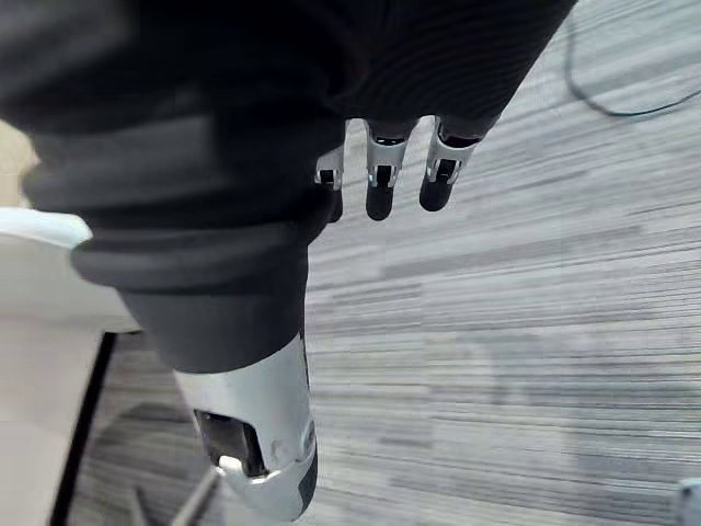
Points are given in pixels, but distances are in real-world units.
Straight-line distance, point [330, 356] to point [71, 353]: 837 millimetres.
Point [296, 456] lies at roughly 74 millimetres from the camera.
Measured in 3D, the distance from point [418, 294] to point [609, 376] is 317 millimetres.
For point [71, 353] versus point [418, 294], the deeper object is point [71, 353].
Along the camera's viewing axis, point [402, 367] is 635 millimetres out.
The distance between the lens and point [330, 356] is 730 millimetres.
